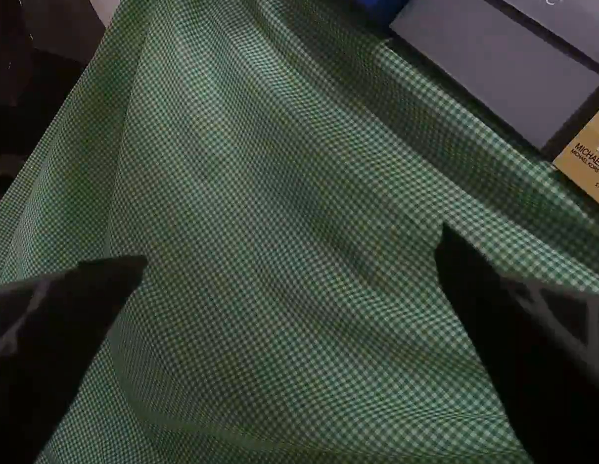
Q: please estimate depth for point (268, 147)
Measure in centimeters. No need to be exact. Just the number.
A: 51
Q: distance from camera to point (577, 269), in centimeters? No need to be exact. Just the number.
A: 34
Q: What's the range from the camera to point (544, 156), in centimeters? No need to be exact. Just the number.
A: 34
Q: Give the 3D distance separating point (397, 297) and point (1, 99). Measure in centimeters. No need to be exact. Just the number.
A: 116
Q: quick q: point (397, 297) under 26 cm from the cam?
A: no
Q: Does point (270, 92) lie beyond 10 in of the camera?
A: yes
